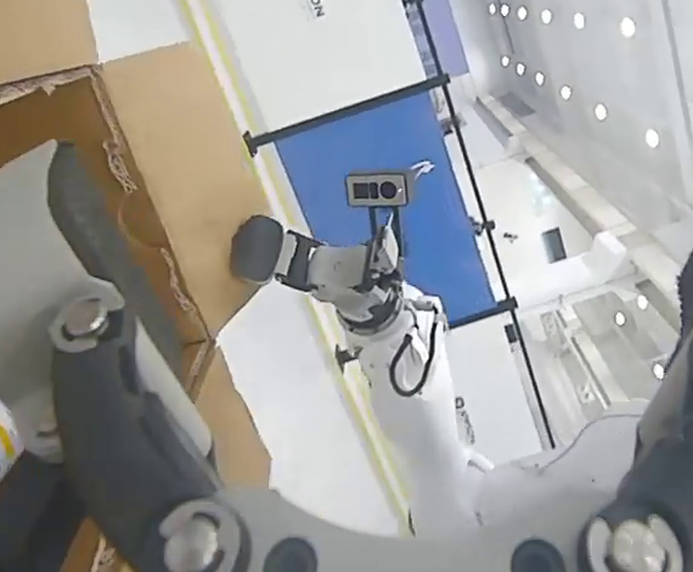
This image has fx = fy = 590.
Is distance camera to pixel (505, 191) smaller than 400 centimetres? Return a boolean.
false

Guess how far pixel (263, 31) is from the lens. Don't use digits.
two hundred eighty-nine centimetres

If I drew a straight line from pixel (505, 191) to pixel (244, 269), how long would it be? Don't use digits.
six hundred seventy-two centimetres

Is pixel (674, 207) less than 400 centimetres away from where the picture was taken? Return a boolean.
false

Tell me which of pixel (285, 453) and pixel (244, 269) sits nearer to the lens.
pixel (244, 269)

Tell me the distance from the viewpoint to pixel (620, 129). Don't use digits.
six hundred sixty-five centimetres

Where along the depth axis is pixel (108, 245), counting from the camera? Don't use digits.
ten centimetres

